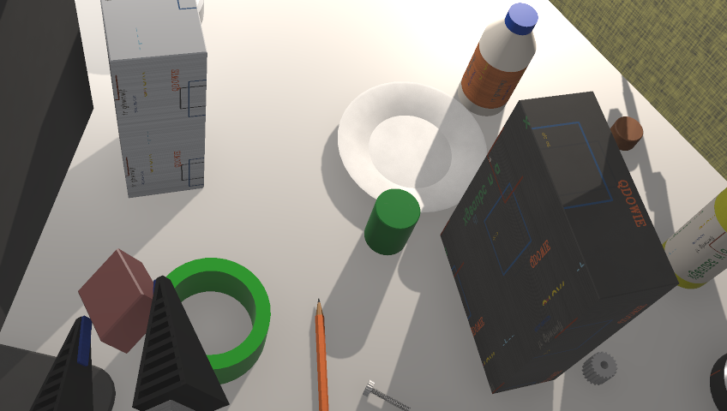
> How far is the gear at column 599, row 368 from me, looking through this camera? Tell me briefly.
791 mm from the camera.
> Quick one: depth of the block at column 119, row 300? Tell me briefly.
Around 443 mm.
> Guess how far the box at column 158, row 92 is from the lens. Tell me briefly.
The camera is 673 mm from the box at column 158, row 92.
